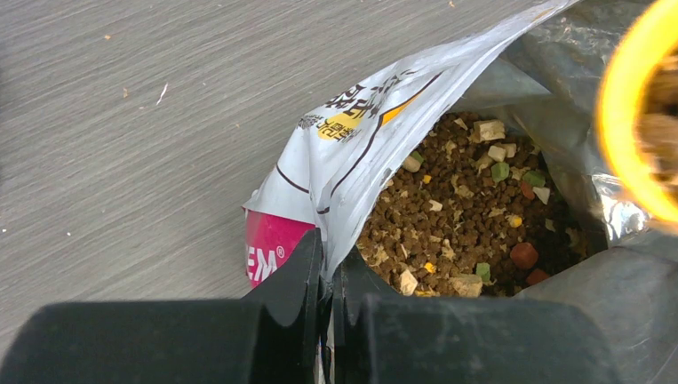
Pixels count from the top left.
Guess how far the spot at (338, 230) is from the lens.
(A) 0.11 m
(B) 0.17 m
A
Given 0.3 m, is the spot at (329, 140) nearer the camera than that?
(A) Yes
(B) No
A
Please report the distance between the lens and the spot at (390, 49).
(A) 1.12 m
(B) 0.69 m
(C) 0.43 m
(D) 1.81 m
C
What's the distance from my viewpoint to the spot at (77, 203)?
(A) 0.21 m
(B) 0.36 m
B
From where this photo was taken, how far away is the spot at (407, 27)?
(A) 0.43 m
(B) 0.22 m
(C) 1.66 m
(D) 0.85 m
A
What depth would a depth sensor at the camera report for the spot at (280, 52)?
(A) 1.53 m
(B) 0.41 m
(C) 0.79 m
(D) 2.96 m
B
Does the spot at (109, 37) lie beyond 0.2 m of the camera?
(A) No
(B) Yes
B
